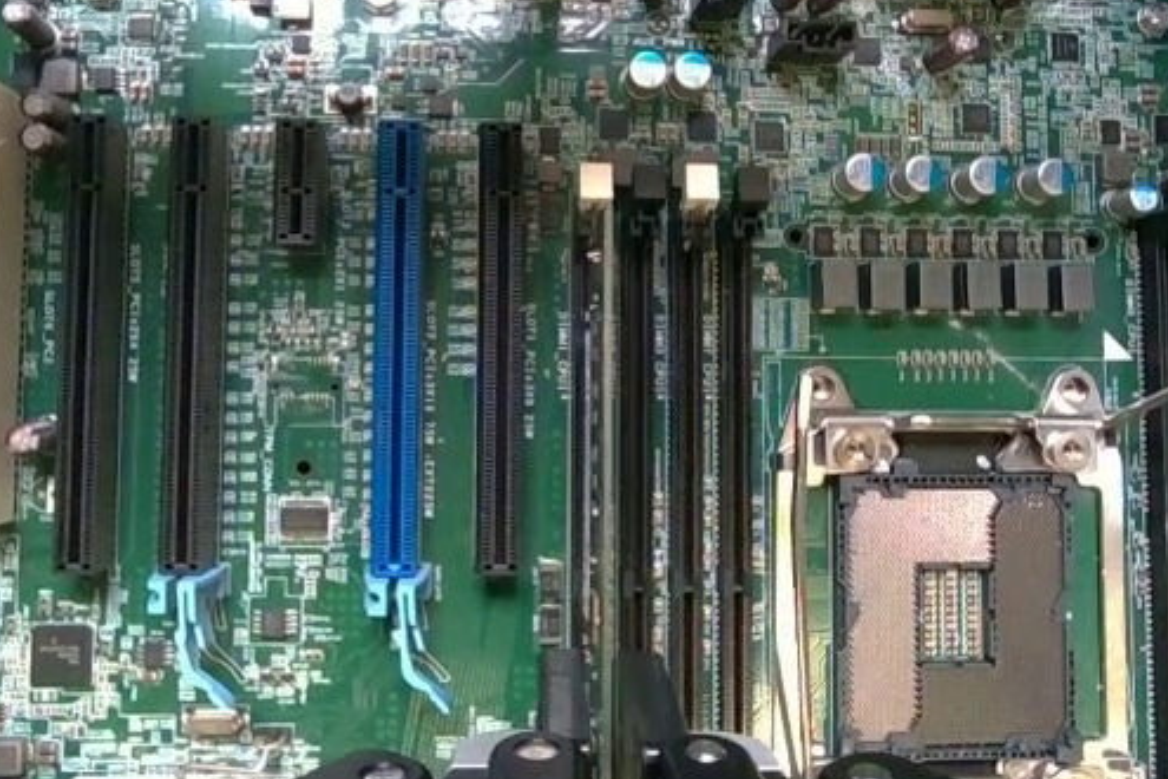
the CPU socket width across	4.9 centimetres
